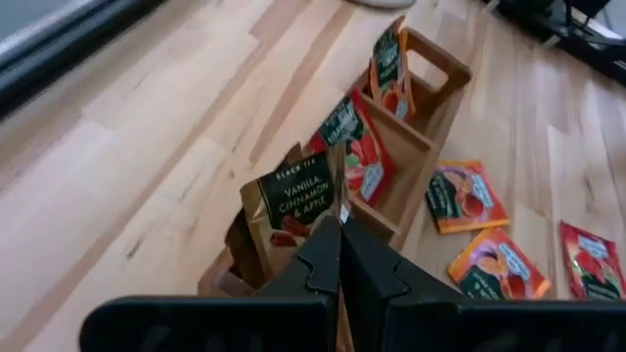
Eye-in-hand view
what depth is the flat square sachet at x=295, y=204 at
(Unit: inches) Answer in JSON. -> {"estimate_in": 5.6}
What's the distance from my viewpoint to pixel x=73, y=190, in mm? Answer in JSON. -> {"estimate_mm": 181}
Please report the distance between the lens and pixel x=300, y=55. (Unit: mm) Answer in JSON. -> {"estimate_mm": 295}
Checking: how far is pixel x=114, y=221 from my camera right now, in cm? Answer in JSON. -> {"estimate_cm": 18.0}
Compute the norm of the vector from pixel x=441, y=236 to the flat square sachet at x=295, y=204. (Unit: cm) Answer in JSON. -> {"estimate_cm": 15.5}
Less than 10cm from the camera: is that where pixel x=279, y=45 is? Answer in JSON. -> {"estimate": false}
